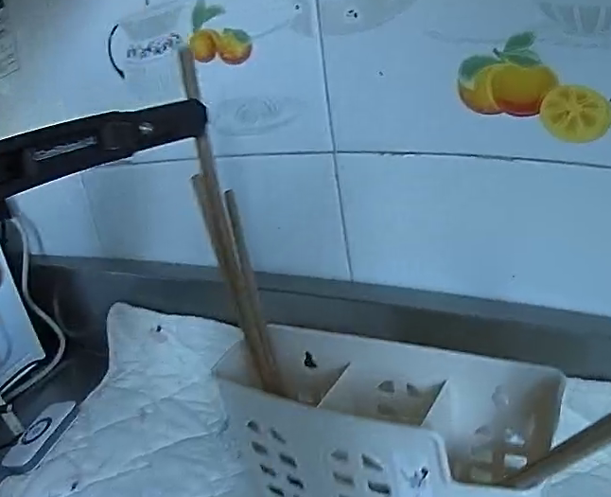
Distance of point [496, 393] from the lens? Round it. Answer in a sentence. Point [496, 393] sits about 12 inches away.
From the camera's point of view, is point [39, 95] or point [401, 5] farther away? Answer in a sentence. That would be point [39, 95].
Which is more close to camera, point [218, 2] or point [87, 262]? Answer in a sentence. Point [218, 2] is closer to the camera.
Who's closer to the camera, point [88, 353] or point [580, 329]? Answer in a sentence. Point [580, 329] is in front.
